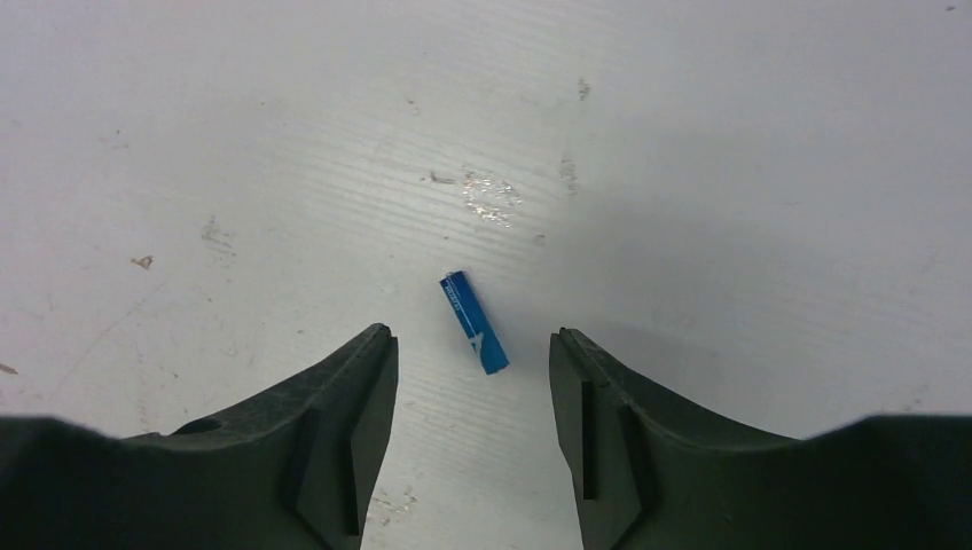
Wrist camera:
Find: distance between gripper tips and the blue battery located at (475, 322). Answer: about 0.050 meters
